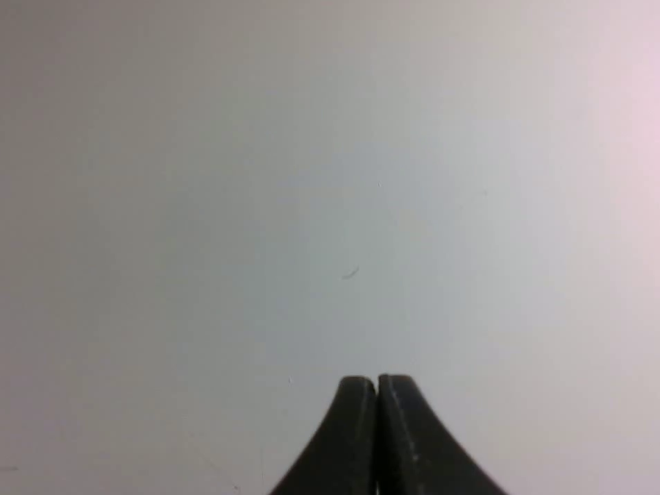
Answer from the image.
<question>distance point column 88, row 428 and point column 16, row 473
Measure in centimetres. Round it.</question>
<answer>Approximately 13 cm</answer>
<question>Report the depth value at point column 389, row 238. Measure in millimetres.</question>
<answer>Approximately 813 mm</answer>
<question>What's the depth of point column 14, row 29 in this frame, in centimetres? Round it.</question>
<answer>Approximately 92 cm</answer>
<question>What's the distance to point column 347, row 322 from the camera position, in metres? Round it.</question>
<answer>Approximately 0.82 m</answer>
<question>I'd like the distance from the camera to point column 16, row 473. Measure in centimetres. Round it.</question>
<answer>Approximately 92 cm</answer>
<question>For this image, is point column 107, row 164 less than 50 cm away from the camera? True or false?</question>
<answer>False</answer>
